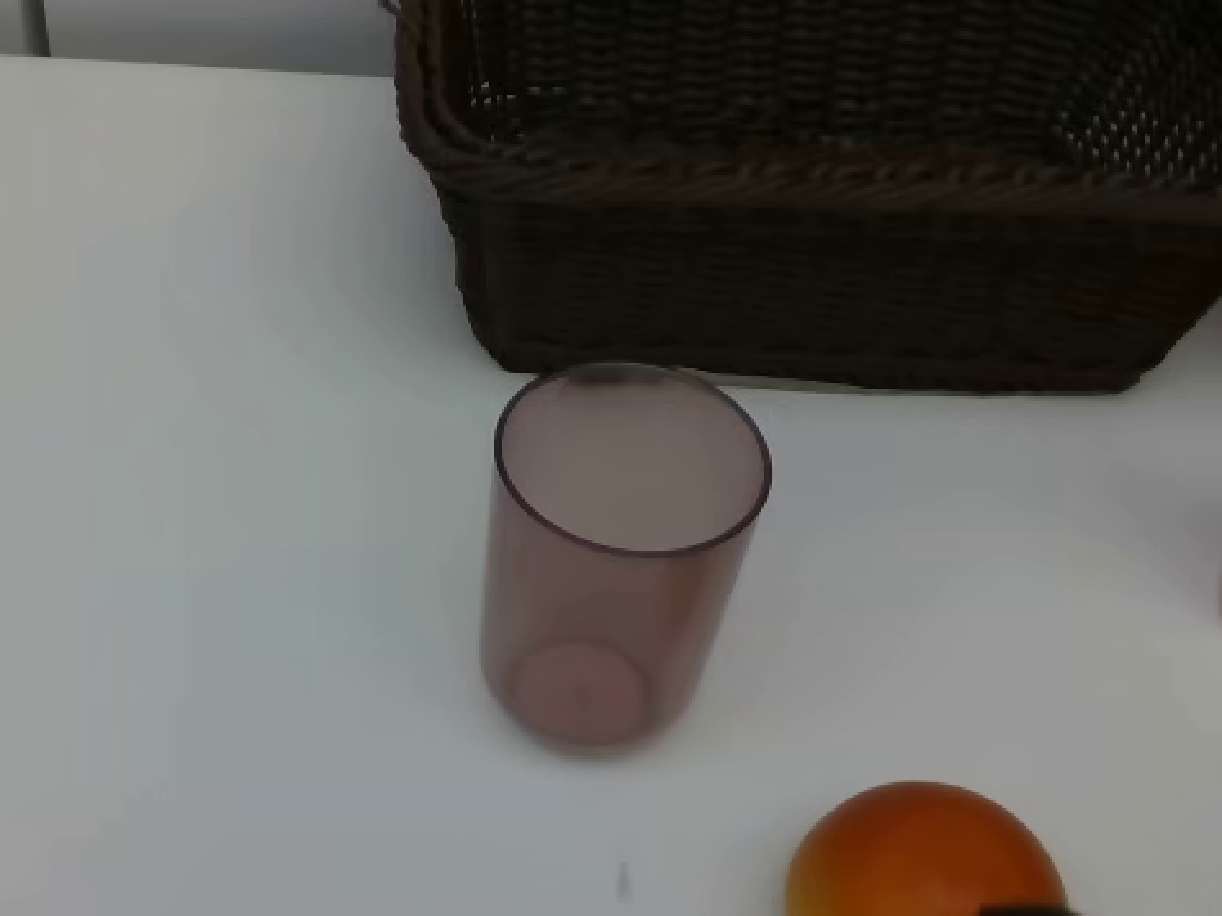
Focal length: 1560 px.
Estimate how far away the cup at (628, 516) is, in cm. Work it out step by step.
Actual span ≈ 10.9 cm
Edge pixels: (613, 749), (639, 367)
Span in pixels = sqrt((639 - 613)^2 + (749 - 367)^2) = 383 px
Depth = focal length * actual span / span in pixels = 1560 * 10.9 / 383 = 44.4 cm
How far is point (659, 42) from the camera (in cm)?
62.8
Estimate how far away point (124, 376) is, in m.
0.554
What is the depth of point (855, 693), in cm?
47.8
